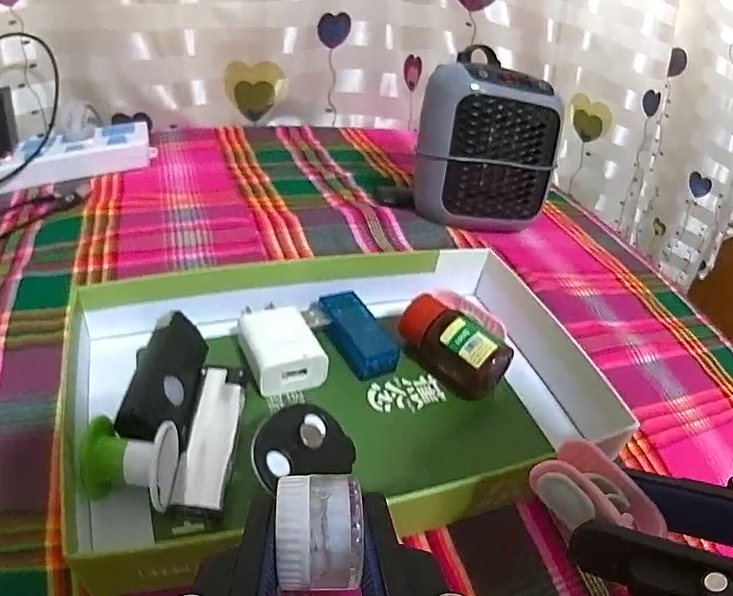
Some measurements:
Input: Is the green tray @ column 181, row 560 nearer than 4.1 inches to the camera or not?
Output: no
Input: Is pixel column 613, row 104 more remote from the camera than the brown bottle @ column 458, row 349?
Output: yes
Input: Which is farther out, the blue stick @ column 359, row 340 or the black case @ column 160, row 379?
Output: The blue stick is the farther one.
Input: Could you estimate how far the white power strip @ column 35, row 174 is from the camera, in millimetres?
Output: Estimated at 380 millimetres.
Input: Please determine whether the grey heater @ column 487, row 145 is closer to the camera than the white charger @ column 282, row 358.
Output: no
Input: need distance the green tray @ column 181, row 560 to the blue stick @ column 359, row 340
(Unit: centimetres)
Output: Around 13.9 centimetres.
